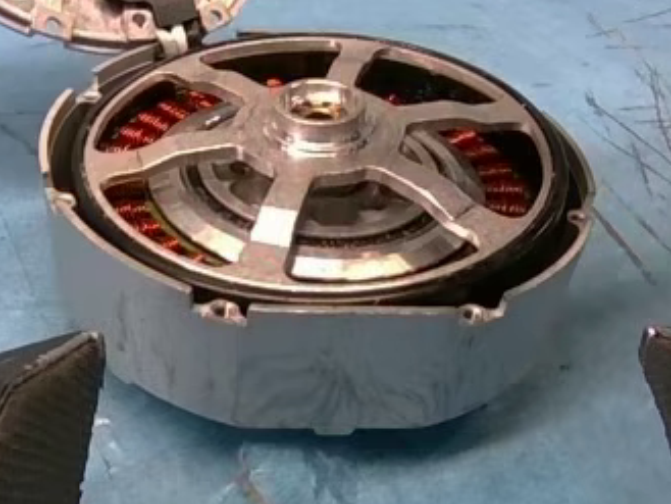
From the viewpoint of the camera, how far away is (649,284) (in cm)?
18.2

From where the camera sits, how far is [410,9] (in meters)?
0.297

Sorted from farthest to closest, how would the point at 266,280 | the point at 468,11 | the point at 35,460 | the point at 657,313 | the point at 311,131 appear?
the point at 468,11
the point at 657,313
the point at 311,131
the point at 266,280
the point at 35,460

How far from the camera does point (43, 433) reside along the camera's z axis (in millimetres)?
82

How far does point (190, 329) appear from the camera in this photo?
0.366 ft

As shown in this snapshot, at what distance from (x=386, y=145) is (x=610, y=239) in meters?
0.079

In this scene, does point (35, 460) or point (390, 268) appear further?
point (390, 268)

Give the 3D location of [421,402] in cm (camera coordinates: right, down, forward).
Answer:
(1.3, 2.4, 12.5)

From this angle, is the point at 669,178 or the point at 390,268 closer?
the point at 390,268

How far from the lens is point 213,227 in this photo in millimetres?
125

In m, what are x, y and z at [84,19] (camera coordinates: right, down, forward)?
(-0.049, -0.046, 0.158)

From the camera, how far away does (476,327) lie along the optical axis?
0.382 feet

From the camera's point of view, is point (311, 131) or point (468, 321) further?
point (311, 131)

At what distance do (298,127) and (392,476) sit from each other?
6.0 centimetres

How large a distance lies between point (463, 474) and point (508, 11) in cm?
22.4

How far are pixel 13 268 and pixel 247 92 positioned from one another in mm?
58

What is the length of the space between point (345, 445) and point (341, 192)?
0.042 metres

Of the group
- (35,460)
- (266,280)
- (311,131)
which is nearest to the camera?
(35,460)

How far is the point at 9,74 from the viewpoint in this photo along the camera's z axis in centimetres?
21.9

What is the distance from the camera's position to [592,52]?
286mm

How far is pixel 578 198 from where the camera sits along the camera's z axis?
141 millimetres

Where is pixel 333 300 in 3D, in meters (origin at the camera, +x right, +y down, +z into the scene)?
(-0.001, 0.007, 0.114)

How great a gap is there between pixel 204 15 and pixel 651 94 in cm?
16.0
